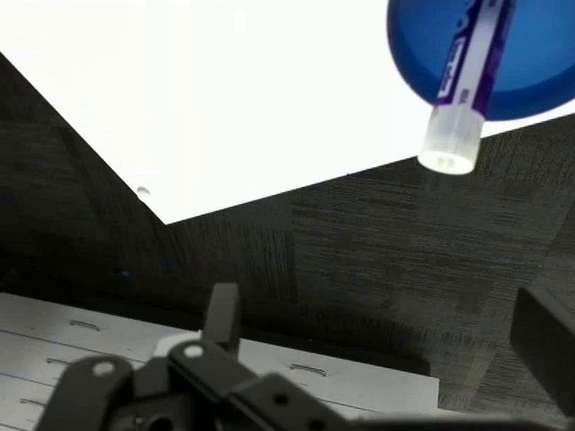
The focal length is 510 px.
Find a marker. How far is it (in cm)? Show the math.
Position in the image: (470, 75)
Edges: (442, 77), (490, 90)
Size in pixels = sqrt((490 - 442)^2 + (90 - 77)^2) = 50 px
True size: about 1.6 cm
Distance from the camera = focal length * true size / size in pixels = 510 * 1.6 / 50 = 16.3 cm
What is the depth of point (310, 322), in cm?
173.4
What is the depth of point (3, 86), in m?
1.237
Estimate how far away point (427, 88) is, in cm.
18.7
